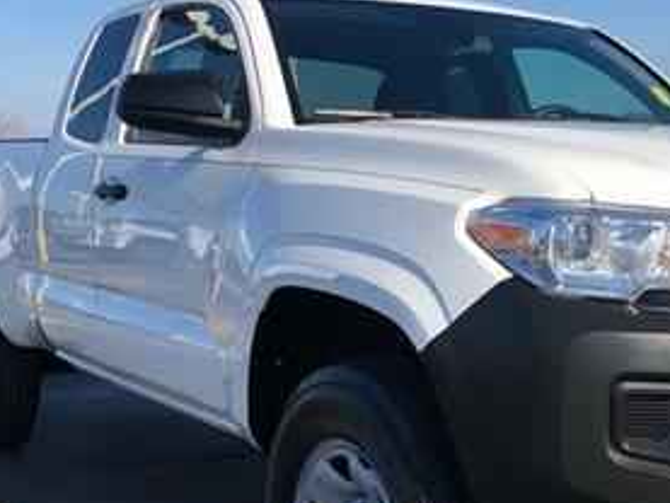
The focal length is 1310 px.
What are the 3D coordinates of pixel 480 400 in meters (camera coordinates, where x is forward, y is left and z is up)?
(2.81, -0.31, -0.32)

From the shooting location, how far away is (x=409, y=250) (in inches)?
121

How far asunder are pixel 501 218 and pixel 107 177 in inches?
95.1

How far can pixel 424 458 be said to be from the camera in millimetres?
3063

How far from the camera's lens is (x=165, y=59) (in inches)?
197

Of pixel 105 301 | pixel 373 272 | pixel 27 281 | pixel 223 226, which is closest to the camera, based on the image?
pixel 373 272

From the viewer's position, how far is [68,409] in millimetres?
8137

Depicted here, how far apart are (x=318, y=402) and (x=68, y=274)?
7.42ft

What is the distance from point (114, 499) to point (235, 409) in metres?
2.02

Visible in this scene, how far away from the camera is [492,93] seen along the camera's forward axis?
14.8 ft

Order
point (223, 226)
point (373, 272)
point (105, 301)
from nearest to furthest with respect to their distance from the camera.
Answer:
point (373, 272) → point (223, 226) → point (105, 301)

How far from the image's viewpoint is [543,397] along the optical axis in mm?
2691

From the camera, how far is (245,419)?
3.97 meters

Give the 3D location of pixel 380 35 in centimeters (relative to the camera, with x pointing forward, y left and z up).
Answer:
(448, -16, 73)

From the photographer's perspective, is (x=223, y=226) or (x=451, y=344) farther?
(x=223, y=226)

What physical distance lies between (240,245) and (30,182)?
2.36 metres

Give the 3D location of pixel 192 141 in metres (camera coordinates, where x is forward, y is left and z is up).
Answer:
(4.30, 0.45, 0.35)

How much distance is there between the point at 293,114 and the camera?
3963 millimetres

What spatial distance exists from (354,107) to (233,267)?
26.1 inches

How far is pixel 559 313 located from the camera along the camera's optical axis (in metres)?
2.69

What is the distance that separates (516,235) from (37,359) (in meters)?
4.17

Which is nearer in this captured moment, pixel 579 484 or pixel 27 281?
pixel 579 484
